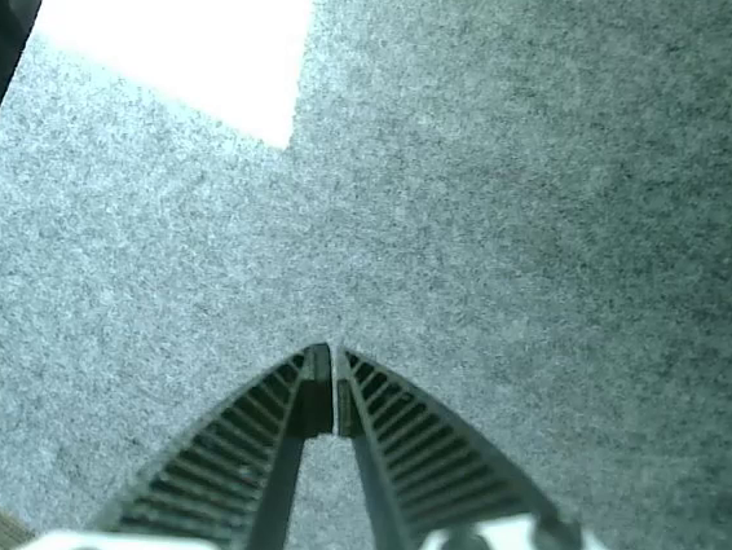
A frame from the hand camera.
Input: The point at x=316, y=254 is how far from the point at x=577, y=460?
(a) 0.142 meters (b) 0.058 meters (c) 0.037 meters (d) 0.091 meters
Output: (a)
Input: what depth is the point at x=254, y=444 at
(a) 0.173 meters (b) 0.099 meters (c) 0.302 meters (d) 0.528 meters
Output: (b)
Input: The point at x=626, y=453 vs the point at x=511, y=495: is the first one farther from the camera?
(a) Yes (b) No
Output: (a)
